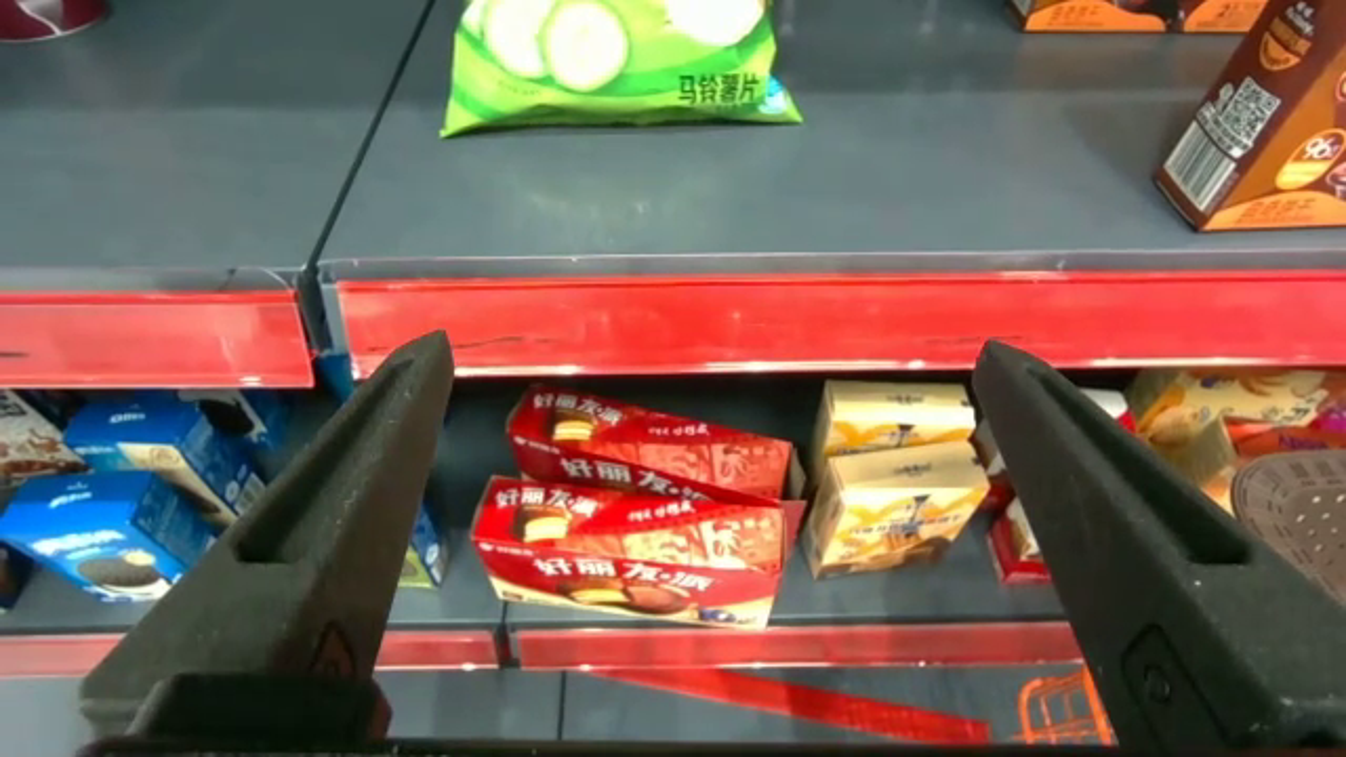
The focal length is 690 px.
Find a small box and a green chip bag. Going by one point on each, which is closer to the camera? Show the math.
Small box: pixel (110, 526), depth ≈ 52.0 cm
Green chip bag: pixel (562, 62), depth ≈ 30.3 cm
Comparison: 30.3 < 52.0
Closer to the camera: green chip bag
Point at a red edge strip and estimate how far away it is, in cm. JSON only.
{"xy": [417, 650], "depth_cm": 61.0}
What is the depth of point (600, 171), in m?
0.32
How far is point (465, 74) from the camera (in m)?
0.31
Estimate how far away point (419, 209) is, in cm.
29.8
